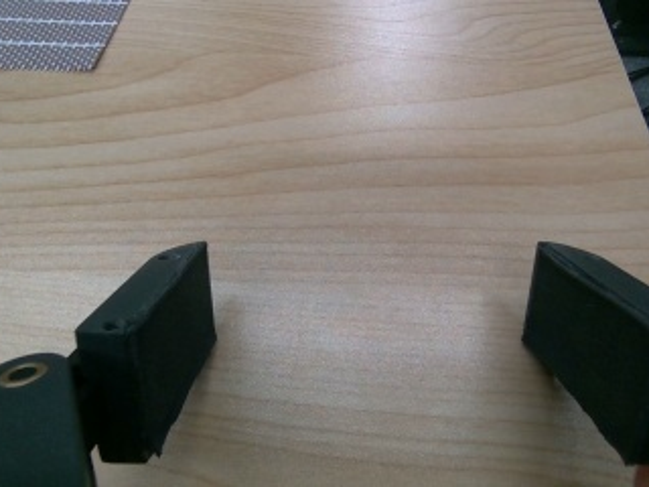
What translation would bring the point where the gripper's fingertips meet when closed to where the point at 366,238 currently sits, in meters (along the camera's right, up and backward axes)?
(0.000, 0.008, -0.005)

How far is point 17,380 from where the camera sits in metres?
0.062

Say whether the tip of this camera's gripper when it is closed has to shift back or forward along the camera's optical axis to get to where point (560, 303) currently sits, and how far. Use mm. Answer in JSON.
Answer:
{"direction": "back", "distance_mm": 34}

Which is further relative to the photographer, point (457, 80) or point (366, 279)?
point (457, 80)

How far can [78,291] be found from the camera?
0.366 feet

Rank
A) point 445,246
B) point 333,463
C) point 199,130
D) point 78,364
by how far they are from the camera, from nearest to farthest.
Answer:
1. point 78,364
2. point 333,463
3. point 445,246
4. point 199,130

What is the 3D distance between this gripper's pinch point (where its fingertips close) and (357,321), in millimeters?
14

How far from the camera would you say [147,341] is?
2.54 inches

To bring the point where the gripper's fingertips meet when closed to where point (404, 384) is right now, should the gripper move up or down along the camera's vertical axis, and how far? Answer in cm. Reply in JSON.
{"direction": "down", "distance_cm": 2.5}

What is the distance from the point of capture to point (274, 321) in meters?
0.107

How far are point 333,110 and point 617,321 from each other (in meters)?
0.100

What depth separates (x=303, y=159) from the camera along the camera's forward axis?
0.130 meters

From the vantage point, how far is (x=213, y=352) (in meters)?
0.103

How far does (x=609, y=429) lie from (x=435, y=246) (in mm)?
58

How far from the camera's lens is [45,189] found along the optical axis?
12.7cm

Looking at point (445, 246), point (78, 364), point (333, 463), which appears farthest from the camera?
point (445, 246)

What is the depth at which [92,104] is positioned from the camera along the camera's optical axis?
14.2 centimetres

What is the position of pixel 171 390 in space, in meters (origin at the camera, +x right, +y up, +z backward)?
(-0.025, -0.024, -0.072)

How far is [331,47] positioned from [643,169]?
106 mm

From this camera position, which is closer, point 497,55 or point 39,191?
point 39,191

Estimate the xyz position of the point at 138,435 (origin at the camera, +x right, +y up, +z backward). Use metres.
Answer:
(-0.027, -0.028, -0.065)

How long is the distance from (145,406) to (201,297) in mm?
25

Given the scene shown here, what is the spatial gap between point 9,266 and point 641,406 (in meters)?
0.139

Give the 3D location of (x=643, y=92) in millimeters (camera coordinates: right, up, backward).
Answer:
(809, 383, -1089)

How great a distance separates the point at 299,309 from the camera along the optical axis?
10.8cm
